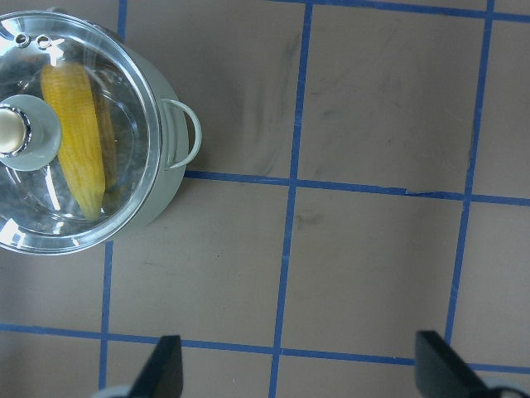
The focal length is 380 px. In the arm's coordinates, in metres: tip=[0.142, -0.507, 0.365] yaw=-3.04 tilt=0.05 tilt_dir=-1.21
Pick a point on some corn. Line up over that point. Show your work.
Corn: pixel (65, 83)
Spot straight below the gripper: (280, 230)
Offset right in the picture ≈ -0.233 m
Offset up in the picture ≈ 0.178 m
Picture right, in the arm's axes = (cos(yaw), sin(yaw)) = (cos(-3.04), sin(-3.04)) = (-0.995, -0.101)
Picture up, in the arm's axes = (-sin(yaw), cos(yaw)) = (0.101, -0.995)
Move = offset right * picture right + offset up * picture up = -0.233 * (-0.995, -0.101) + 0.178 * (0.101, -0.995) = (0.250, -0.154) m
Target = tip + move = (0.142, -0.507) + (0.250, -0.154) = (0.392, -0.661) m
Distance to move = sqrt(0.250^2 + (-0.154)^2) = 0.294 m
Lined up before moving (within 0.02 m)? 0.294 >= 0.02, so no
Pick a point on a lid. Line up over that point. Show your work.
Lid: pixel (79, 122)
Spot straight below the gripper: (280, 230)
Offset right in the picture ≈ -0.216 m
Offset up in the picture ≈ 0.135 m
Picture right, in the arm's axes = (cos(yaw), sin(yaw)) = (cos(-3.04), sin(-3.04)) = (-0.995, -0.101)
Picture up, in the arm's axes = (-sin(yaw), cos(yaw)) = (0.101, -0.995)
Move = offset right * picture right + offset up * picture up = -0.216 * (-0.995, -0.101) + 0.135 * (0.101, -0.995) = (0.229, -0.113) m
Target = tip + move = (0.142, -0.507) + (0.229, -0.113) = (0.371, -0.620) m
Distance to move = sqrt(0.229^2 + (-0.113)^2) = 0.255 m
Lined up before moving (within 0.02 m)? 0.255 >= 0.02, so no
